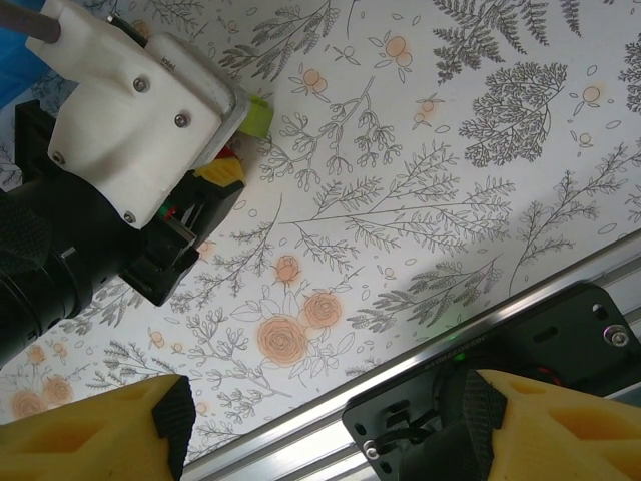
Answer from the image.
1. Depth estimate for the spot at [412, 430], please. (in millimeters)
~282 mm
2. Quick check: how far is the spot at [85, 19] from the spot at [469, 399] (millimeters)?
~170 mm
3. Now find how far the spot at [412, 430] is from the spot at [46, 182]. (in millimeters)
~271 mm
4. How far from the camera would you say the spot at [46, 182] is (millimeters)?
~164 mm
5. Estimate depth: the spot at [469, 399]. (in millimeters)
~91 mm
